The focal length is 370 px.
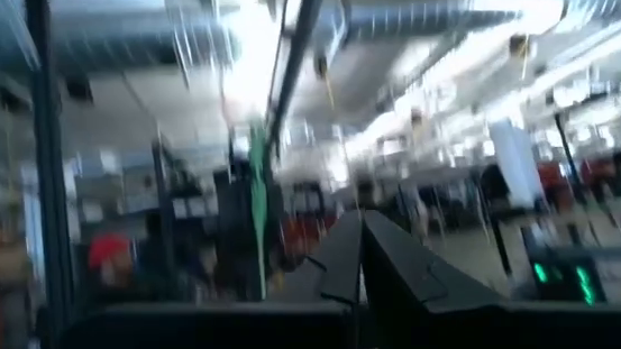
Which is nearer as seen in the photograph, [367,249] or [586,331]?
[586,331]

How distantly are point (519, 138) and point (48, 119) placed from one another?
169.63 inches

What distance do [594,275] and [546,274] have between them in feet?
1.258

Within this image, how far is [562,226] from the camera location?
3401mm

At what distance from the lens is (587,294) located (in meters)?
2.874

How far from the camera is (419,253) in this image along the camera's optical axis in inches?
2.99

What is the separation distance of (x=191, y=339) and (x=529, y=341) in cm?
3.3

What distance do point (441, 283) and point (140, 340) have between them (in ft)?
0.159

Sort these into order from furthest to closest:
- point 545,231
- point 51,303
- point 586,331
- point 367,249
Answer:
1. point 545,231
2. point 51,303
3. point 367,249
4. point 586,331

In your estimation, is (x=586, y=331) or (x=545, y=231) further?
(x=545, y=231)

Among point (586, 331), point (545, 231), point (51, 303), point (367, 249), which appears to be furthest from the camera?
point (545, 231)

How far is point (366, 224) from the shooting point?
3.67 inches

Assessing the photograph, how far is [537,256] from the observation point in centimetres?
335.1

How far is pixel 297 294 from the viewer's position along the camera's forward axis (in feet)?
0.204

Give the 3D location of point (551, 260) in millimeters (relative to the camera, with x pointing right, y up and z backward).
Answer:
(2144, -767, -3193)

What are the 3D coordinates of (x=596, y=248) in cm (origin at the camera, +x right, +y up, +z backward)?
(235.0, -60.8, -293.7)

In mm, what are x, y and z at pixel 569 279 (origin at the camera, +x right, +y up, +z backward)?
(2173, -884, -3010)

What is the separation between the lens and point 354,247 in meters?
0.080

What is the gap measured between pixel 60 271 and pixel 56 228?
3.02 inches

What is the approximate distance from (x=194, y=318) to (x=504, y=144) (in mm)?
4548

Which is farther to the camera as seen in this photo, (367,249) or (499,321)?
(367,249)

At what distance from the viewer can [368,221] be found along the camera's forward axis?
3.74 inches

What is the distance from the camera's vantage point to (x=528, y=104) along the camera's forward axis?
13.142 feet
